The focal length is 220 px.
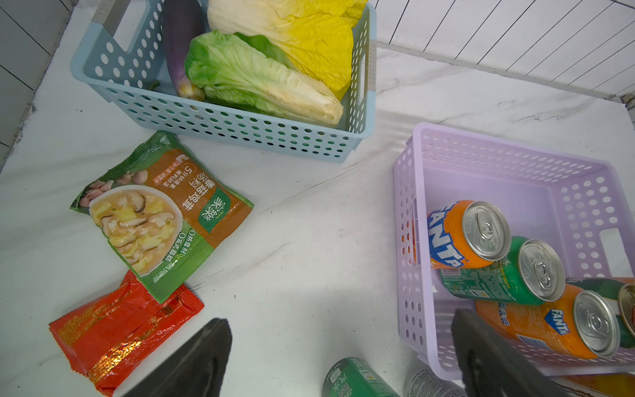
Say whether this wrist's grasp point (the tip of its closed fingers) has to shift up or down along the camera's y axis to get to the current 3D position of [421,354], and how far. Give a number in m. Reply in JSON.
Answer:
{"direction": "down", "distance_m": 0.095}

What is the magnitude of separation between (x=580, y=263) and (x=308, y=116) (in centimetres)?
45.4

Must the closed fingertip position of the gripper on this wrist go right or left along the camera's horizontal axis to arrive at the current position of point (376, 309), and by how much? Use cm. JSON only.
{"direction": "right", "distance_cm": 5.9}

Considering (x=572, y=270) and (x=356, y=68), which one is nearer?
(x=356, y=68)

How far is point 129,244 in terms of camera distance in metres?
0.224

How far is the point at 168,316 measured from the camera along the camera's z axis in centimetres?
22.2

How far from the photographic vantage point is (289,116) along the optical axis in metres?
0.257

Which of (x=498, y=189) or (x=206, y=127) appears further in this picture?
(x=498, y=189)

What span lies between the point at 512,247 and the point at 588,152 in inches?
17.46

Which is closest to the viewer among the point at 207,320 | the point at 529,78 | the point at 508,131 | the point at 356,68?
the point at 207,320

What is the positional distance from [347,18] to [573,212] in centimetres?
44.7

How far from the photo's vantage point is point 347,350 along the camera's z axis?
26.1 centimetres

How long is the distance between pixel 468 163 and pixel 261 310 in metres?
0.343

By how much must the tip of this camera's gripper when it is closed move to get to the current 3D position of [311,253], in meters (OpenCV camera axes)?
(-0.021, 0.013, 0.185)

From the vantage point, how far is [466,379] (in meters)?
0.083

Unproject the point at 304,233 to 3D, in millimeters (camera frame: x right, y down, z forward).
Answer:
(-30, 41, 285)

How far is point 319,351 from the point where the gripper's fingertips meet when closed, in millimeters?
194

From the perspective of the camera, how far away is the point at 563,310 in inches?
8.29

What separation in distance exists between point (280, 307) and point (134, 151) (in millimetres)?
236

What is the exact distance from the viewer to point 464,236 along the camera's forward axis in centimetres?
20.6

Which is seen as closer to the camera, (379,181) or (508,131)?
(379,181)

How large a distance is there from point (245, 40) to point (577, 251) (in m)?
0.552

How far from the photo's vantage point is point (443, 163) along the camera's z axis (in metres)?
0.338

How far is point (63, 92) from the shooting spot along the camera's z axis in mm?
266

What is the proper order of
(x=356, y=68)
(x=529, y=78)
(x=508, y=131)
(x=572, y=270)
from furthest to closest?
(x=529, y=78), (x=508, y=131), (x=572, y=270), (x=356, y=68)

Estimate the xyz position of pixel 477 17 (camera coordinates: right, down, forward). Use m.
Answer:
(0.249, -0.288, 0.375)

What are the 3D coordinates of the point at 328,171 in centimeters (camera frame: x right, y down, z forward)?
(0.0, -3.7, 31.5)
